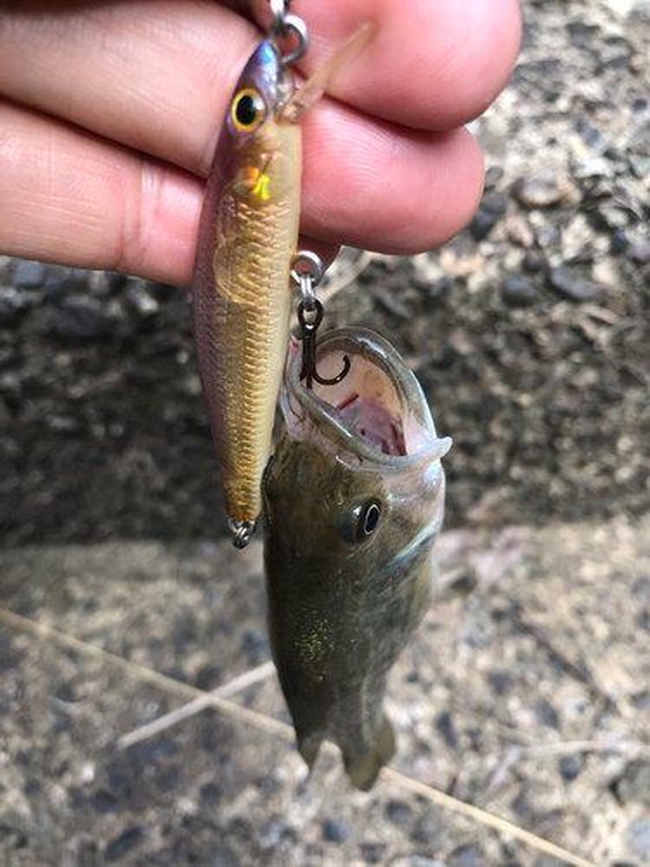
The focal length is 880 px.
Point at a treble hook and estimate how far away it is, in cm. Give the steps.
Pixel: (311, 347)
Endpoints: (300, 302), (323, 384)
Size in the image = √((323 − 300)² + (384 − 302)²) = 85 px
True size ≈ 1.1 cm
Distance = focal length × true size / size in the image = 880 × 1.1 / 85 = 11.4 cm
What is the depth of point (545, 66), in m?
0.183
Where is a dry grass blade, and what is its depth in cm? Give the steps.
Pixel: (196, 706)
Endpoints: (118, 746), (274, 666)
Size in the image = √((274 − 118)² + (746 − 666)²) = 175 px
True size ≈ 4.1 cm
Distance = focal length × true size / size in the image = 880 × 4.1 / 175 = 20.6 cm
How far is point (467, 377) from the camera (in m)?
0.199
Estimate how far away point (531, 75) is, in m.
0.183
